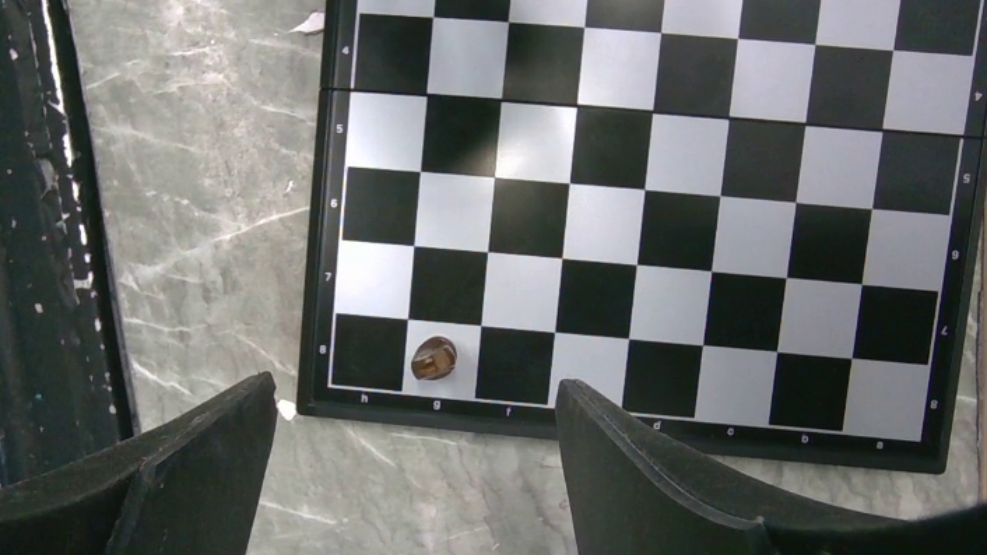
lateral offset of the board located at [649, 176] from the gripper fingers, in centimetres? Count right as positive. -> 9.4
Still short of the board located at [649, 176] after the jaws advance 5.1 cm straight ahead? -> Yes.
